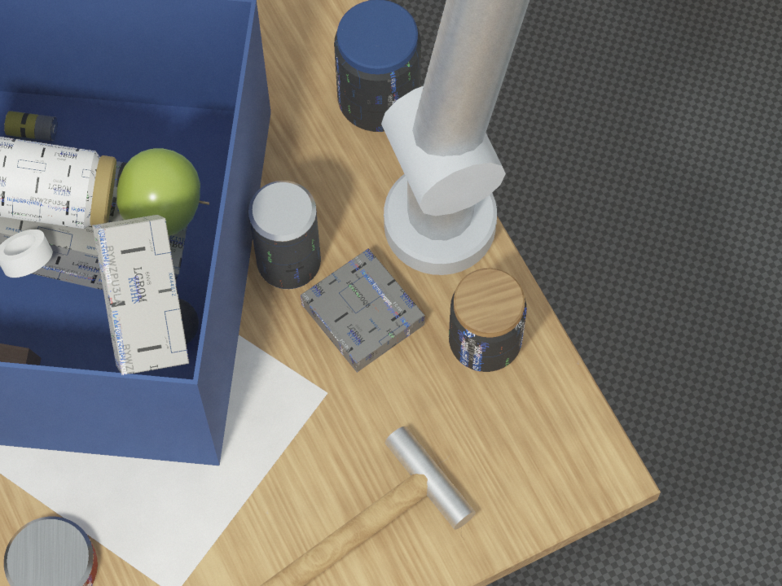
Of pixel 30,301 and pixel 44,372, the one farther from the camera is pixel 30,301.
Of the jar @ 487,320 and pixel 771,425, the one farther from the camera is pixel 771,425.
The can @ 285,234 and pixel 50,83 sit about 0.35 m from each other.
As the crow flies, pixel 267,301 to the jar @ 487,320 is 0.25 m.
As the crow flies, the battery @ 30,125 to pixel 771,425 is 1.12 m.
